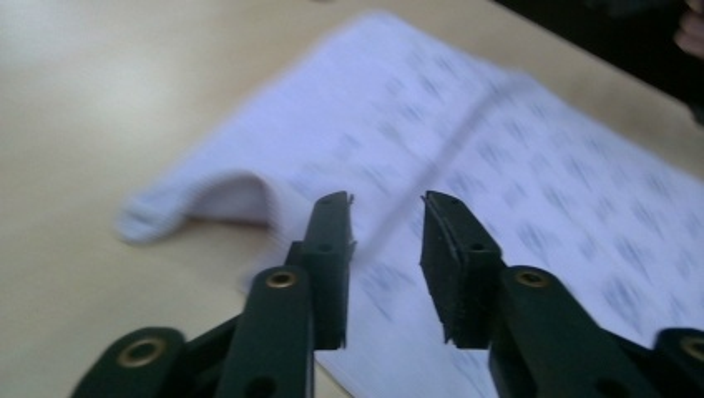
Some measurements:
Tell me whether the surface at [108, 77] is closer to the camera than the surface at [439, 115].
Yes
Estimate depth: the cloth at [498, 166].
Around 11.5 inches
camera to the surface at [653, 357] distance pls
Around 2.3 inches
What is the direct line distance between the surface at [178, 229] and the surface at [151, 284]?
Around 1.3 inches
